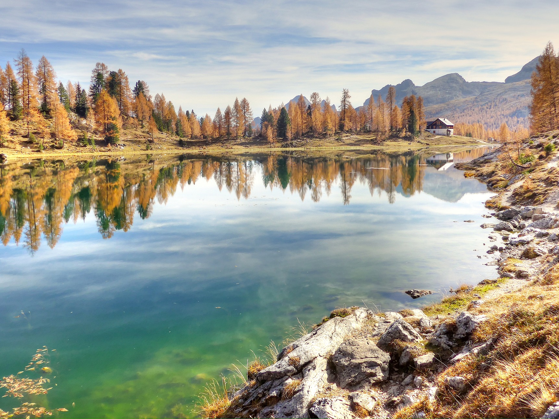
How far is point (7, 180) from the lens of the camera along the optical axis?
170ft

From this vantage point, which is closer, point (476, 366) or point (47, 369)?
point (476, 366)

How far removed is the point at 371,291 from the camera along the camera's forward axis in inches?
628

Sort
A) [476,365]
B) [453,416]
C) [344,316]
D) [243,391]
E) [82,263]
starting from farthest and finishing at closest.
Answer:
[82,263]
[344,316]
[243,391]
[476,365]
[453,416]

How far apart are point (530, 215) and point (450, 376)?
926 inches

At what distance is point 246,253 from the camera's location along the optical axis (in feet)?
71.6

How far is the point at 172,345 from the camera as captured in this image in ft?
40.9

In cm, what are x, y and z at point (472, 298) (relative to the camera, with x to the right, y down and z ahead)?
(786, 362, 1358)

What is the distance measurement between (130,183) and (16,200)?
1500cm

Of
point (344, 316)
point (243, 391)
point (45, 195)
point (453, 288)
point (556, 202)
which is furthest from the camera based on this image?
point (45, 195)

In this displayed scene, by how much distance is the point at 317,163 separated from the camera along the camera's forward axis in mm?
78159

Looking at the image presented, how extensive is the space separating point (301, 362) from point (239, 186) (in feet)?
137

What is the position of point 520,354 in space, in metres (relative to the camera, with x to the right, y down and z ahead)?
(5.18, 3.11, 7.13)

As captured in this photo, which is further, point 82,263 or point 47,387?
point 82,263

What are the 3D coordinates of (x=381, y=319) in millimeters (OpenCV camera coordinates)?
(3715, 3993, 12206)

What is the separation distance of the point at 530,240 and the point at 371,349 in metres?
16.2

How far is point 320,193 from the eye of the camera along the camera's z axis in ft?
142

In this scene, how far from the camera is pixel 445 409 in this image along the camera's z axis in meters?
6.74

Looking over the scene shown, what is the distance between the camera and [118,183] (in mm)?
50616

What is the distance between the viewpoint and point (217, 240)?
24.8 meters

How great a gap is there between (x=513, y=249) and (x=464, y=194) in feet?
76.4

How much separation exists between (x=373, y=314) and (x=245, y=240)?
1340 cm

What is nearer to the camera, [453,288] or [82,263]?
[453,288]
